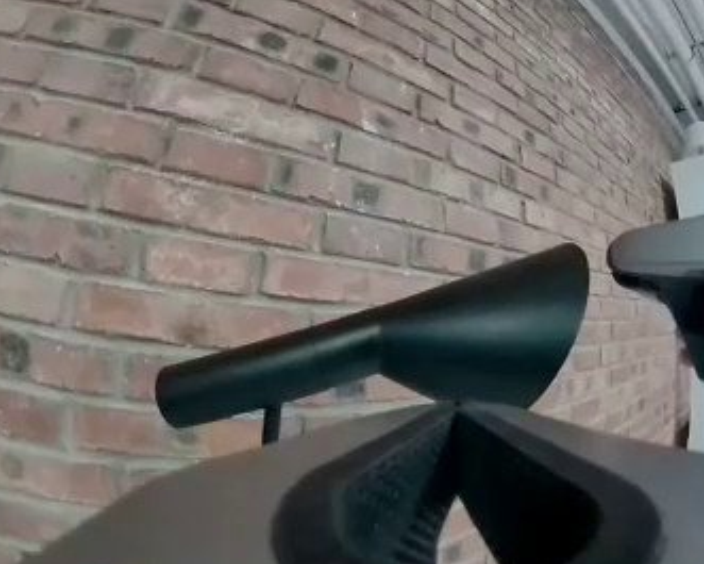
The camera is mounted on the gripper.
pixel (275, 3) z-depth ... 15 in
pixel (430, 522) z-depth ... 4 in
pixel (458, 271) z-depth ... 18 in
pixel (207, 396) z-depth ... 8 in
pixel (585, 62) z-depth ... 29 in
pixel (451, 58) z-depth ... 19 in
